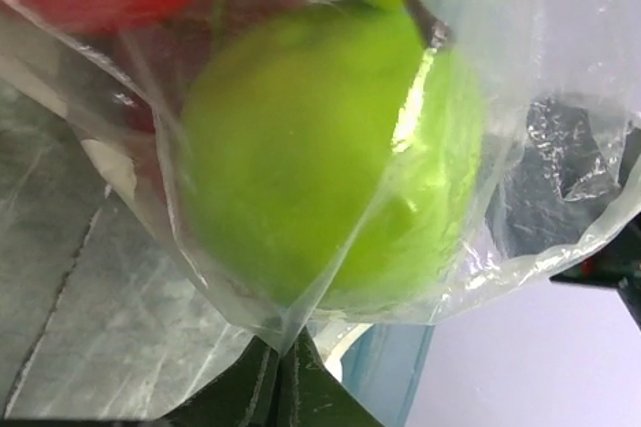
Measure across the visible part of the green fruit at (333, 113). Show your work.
Physical size ≈ 5.7 cm
Edges: (313, 285), (347, 3)
Size in pixels = √((347 − 313)² + (285 − 3)²) = 284 px
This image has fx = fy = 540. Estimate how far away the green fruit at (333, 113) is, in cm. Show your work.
Distance from the camera = focal length × physical size / size in pixels = 540 × 5.7 / 284 = 10.8 cm
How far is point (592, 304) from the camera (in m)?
0.739
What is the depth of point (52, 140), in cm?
16.8
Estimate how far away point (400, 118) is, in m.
0.103
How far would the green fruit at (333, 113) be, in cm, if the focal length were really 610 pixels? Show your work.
Distance from the camera = focal length × physical size / size in pixels = 610 × 5.7 / 284 = 12.2 cm
